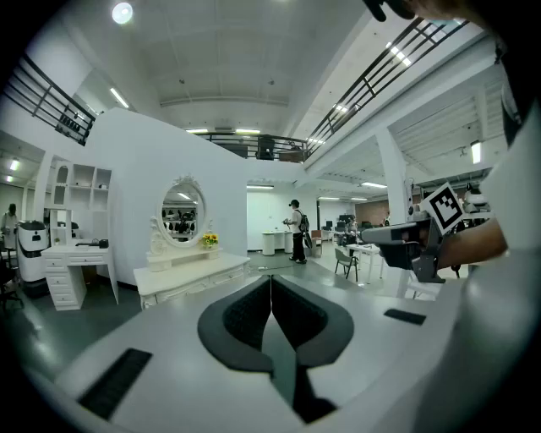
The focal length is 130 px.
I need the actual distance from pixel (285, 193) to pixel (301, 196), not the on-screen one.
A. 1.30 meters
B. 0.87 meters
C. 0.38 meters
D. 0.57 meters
D
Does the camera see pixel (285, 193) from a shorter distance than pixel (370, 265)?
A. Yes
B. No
B
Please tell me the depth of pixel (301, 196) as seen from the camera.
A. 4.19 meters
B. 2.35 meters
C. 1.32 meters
A
